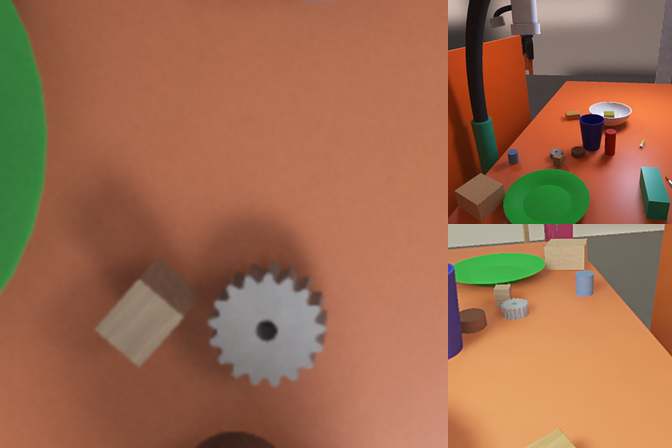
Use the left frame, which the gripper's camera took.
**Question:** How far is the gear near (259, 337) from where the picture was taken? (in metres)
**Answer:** approximately 0.418 m

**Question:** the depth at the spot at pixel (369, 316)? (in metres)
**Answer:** approximately 0.428 m

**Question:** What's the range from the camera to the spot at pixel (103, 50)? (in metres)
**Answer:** approximately 0.421 m

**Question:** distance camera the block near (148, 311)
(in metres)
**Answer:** approximately 0.405 m

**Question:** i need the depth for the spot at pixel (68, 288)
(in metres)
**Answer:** approximately 0.444 m

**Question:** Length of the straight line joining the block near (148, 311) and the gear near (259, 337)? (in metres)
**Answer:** approximately 0.045 m

